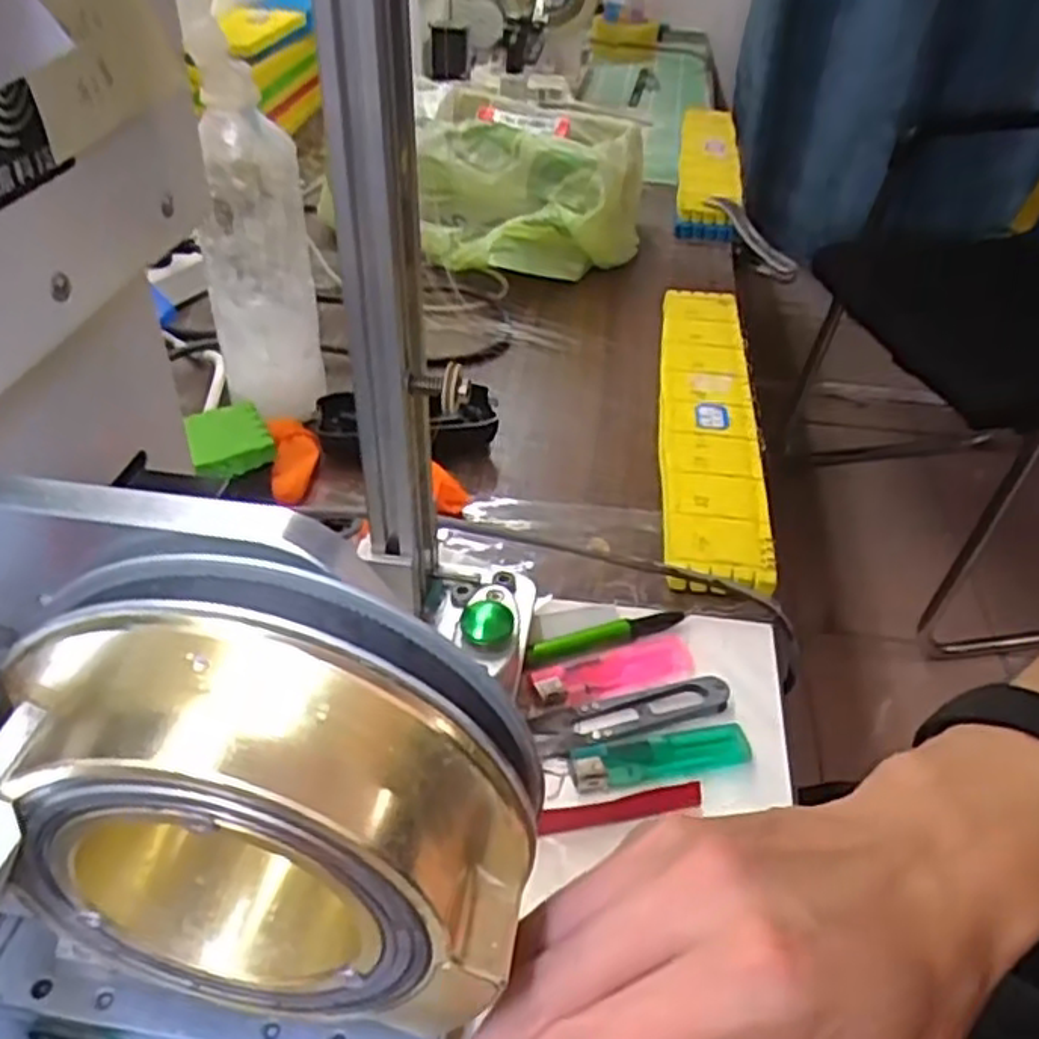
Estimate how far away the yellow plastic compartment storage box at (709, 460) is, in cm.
59.8
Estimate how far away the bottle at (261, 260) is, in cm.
53.6
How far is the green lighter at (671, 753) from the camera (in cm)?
38.5
